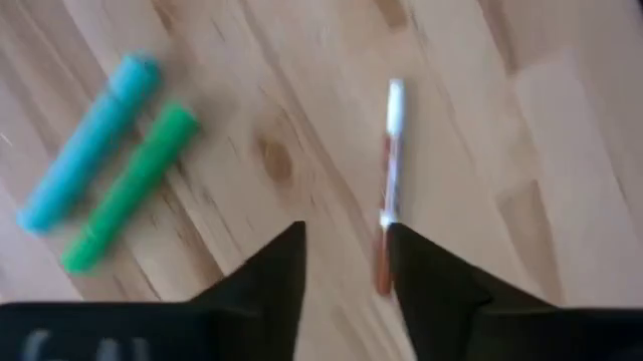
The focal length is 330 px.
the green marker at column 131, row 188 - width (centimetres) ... 2
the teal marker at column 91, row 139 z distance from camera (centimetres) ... 19
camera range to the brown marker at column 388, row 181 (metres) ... 0.21
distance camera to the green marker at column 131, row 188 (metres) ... 0.19
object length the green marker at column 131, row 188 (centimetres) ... 13
